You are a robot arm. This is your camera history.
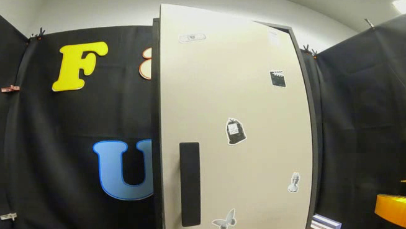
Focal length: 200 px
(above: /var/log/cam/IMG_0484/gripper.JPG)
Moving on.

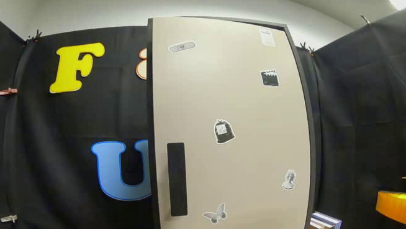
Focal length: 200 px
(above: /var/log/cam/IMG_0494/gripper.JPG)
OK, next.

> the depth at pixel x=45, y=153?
27.6 inches
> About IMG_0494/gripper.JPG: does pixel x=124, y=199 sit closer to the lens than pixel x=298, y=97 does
No
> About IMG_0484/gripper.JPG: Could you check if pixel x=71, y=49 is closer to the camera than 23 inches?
No
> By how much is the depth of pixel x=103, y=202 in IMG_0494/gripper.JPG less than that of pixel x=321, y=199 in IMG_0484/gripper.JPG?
10.2 inches
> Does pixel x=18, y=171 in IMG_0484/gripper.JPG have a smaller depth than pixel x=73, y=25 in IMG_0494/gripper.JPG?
Yes
